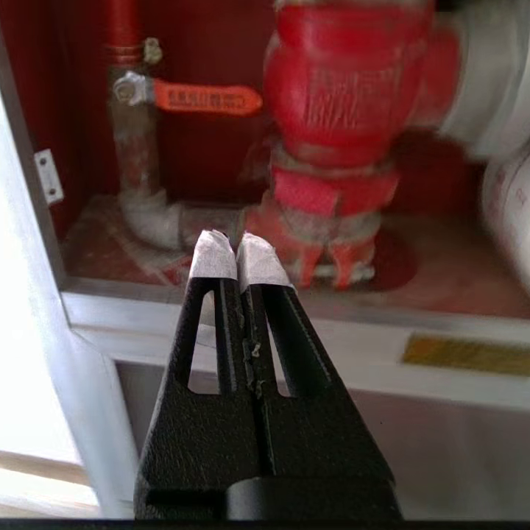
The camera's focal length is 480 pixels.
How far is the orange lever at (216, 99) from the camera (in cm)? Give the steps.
Actual size ≈ 7.3 cm
Edge pixels: (153, 94), (262, 103)
Apparent size = √((262 - 153)² + (103 - 94)²) = 109 px
Depth = focal length · actual size / apparent size = 480 · 7.3 / 109 = 32.1 cm
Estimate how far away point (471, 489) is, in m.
0.453
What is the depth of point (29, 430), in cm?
101.0
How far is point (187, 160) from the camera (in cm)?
47.4
